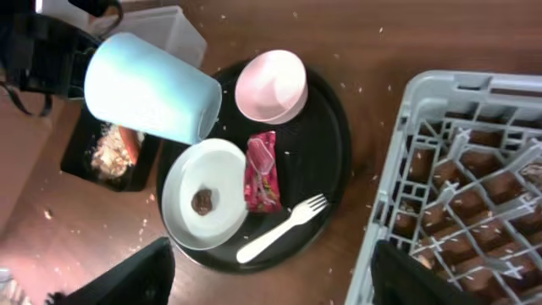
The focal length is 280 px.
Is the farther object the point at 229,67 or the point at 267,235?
the point at 229,67

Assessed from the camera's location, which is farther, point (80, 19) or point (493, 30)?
point (493, 30)

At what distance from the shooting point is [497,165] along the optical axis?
0.308m

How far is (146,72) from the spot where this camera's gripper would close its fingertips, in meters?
0.177

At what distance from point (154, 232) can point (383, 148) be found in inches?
16.90

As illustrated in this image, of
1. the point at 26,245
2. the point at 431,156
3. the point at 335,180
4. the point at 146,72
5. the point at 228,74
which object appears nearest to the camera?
the point at 146,72

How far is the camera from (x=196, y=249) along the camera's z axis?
1.436 ft

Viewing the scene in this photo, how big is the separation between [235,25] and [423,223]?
20.03 inches

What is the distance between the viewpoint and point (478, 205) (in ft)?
1.009

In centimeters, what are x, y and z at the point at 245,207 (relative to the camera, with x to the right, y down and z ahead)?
(-3.7, 8.8, 43.5)

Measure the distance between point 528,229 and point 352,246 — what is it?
181 millimetres

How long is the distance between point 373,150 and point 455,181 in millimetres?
103

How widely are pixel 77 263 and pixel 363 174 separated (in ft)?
2.053

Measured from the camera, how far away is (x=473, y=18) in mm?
373

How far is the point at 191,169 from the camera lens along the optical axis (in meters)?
0.509

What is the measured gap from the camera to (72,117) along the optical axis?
78.8cm

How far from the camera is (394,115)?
0.381 meters

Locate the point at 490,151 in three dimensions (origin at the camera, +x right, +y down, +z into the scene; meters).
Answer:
(0.251, -0.001, 0.308)

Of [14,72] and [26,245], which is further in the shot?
[26,245]

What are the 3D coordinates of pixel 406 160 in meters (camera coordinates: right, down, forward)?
(0.176, 0.011, 0.350)

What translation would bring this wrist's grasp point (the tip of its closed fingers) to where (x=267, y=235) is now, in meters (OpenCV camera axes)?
(-0.002, 0.087, 0.310)

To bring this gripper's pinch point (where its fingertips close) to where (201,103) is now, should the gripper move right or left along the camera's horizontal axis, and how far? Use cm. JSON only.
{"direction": "left", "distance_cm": 5.3}

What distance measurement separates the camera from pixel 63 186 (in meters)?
0.707

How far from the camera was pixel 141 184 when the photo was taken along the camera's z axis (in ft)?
1.826

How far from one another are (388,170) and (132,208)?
0.505m

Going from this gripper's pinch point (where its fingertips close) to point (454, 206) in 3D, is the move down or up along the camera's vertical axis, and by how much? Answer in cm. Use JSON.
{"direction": "down", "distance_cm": 2.8}

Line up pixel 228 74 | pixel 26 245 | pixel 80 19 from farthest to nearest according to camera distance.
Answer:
pixel 26 245
pixel 228 74
pixel 80 19
